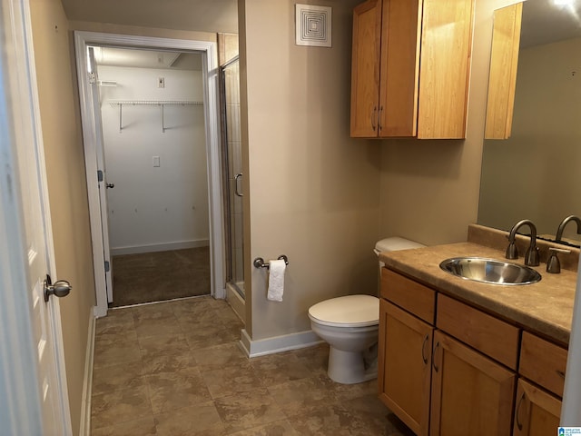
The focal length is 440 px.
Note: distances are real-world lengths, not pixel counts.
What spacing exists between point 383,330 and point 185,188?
4.02 meters

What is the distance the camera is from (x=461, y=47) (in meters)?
2.18

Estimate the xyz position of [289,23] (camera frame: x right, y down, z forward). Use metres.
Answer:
(-0.01, -1.16, 2.62)

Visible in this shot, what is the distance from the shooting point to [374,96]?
2459mm

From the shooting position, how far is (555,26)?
1.82 metres

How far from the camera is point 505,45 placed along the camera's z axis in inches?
79.6

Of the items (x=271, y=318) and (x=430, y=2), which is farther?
(x=271, y=318)

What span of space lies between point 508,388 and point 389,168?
1727mm

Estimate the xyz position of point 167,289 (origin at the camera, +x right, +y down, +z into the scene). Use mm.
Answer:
(-1166, 675, 4168)

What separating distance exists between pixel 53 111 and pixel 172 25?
1.72 m

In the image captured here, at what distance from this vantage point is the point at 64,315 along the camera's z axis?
177 cm

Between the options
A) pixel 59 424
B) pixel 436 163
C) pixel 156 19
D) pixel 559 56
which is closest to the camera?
pixel 59 424

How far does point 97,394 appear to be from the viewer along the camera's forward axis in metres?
2.45

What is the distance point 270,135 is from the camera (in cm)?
268

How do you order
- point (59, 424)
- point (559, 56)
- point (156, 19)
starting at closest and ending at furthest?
point (59, 424) → point (559, 56) → point (156, 19)

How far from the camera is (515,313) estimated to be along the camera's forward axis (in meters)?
1.41

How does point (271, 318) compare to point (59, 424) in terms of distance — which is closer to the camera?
point (59, 424)

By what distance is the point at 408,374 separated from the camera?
196 cm

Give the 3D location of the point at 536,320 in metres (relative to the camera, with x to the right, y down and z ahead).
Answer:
(0.75, 0.31, 1.34)

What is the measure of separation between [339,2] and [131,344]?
265 centimetres

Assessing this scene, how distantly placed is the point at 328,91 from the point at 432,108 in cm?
81

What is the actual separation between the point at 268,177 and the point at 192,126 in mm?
3094

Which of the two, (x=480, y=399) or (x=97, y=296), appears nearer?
(x=480, y=399)
